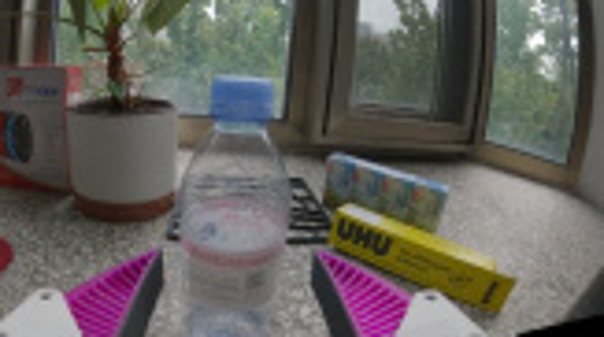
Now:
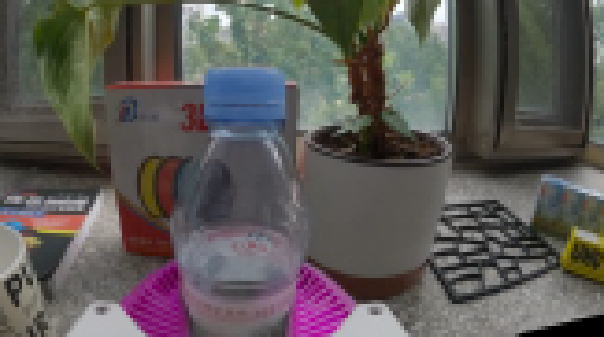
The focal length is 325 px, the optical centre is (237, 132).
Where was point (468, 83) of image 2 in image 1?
[304, 74]
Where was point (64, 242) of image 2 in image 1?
out of view
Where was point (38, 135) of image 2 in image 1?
out of view
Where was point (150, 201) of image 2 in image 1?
out of view
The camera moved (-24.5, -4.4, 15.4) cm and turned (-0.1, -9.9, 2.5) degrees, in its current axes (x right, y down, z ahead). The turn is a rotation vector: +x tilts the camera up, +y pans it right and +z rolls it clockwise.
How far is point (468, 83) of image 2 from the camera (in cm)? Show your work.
Match in image 1: (304, 74)
Lens distortion: too large to triangulate
Depth ≈ 61.7 cm
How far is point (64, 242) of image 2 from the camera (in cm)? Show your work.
Match in image 1: out of view, so can't triangulate
Depth ≈ 34.8 cm
